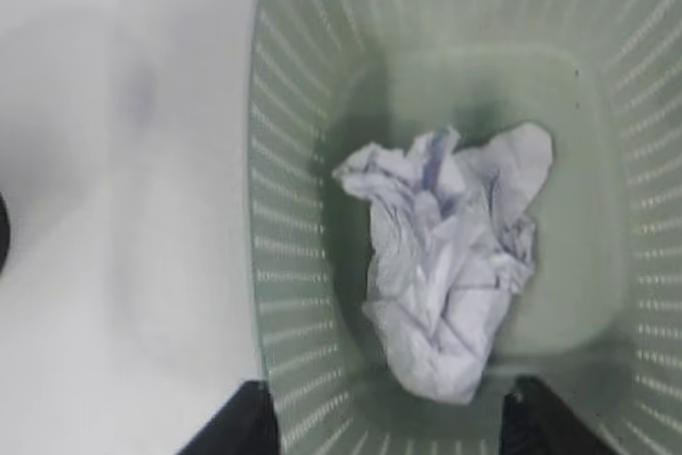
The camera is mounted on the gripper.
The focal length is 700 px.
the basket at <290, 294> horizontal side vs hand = Left
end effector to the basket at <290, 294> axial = 131 millimeters
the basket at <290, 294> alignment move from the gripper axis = 33 millimeters to the left, 48 millimeters down
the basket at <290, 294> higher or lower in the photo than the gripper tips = Higher
